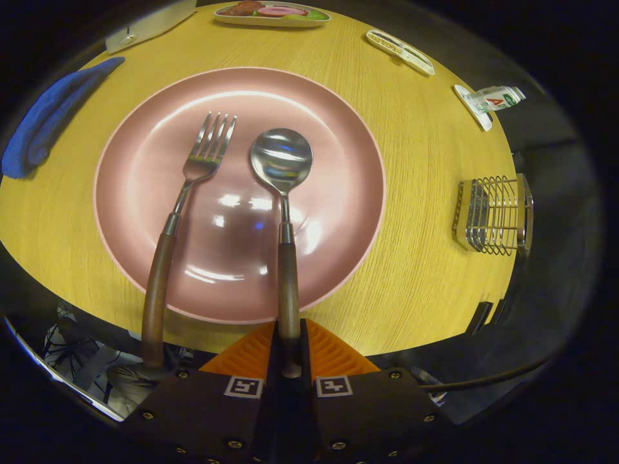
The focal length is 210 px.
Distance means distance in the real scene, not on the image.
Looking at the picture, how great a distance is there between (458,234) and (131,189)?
0.347 meters

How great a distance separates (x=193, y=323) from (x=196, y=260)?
0.211ft

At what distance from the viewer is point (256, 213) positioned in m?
0.146

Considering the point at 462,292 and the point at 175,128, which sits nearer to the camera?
the point at 175,128

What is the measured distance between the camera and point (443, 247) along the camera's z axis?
0.226 metres

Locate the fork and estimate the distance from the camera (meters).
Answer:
[174, 222], 0.104 meters

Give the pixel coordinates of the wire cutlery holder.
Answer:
(494,214)

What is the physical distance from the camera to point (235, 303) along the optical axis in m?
0.125

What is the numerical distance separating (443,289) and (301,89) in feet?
1.023

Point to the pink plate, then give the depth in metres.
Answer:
(147, 193), 0.115 metres

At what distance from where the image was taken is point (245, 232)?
0.143 m

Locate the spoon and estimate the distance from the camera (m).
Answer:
(283,193), 0.144 m

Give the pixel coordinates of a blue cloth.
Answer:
(47,119)

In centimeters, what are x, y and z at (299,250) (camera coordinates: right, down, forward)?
(-0.7, 1.6, 15.4)

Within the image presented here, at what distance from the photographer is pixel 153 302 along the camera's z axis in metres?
0.080

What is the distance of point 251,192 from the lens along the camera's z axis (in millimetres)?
145

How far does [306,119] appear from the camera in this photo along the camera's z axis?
0.152 m

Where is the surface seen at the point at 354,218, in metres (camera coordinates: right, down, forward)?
(0.036, -0.012, 0.160)

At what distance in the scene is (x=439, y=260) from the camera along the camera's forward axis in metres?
0.224

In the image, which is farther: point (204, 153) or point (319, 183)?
point (319, 183)

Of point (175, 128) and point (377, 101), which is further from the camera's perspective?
point (377, 101)

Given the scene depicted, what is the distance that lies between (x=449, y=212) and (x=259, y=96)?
0.878 feet

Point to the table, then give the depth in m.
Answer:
[424,258], 0.214 m
